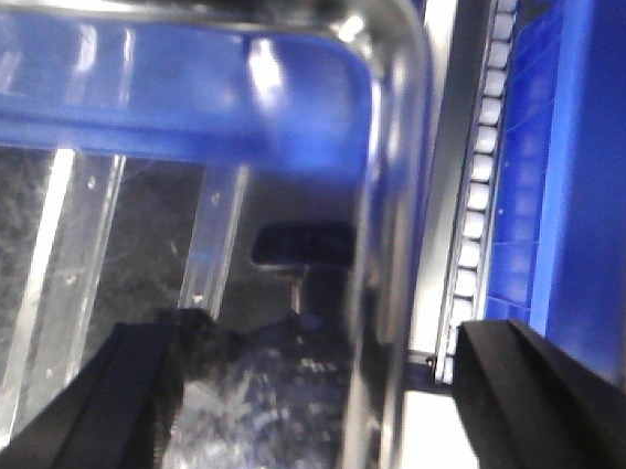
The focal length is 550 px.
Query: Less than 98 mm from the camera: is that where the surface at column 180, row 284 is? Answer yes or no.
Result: no
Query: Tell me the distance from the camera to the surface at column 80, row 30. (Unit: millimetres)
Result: approx. 178 mm
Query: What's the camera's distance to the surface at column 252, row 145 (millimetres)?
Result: approx. 178 mm
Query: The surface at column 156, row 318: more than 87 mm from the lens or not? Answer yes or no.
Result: yes
